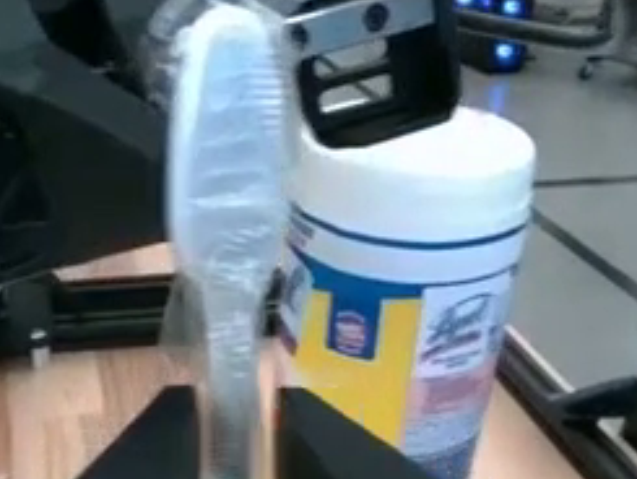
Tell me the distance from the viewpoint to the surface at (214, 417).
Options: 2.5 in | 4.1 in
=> 4.1 in
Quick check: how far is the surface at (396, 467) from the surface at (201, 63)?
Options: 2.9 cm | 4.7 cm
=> 4.7 cm
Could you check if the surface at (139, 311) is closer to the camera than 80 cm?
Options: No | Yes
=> Yes
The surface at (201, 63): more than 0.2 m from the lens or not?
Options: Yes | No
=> No
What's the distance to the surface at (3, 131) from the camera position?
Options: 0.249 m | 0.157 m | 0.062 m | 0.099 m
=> 0.157 m
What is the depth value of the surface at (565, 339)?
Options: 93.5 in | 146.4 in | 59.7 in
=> 93.5 in
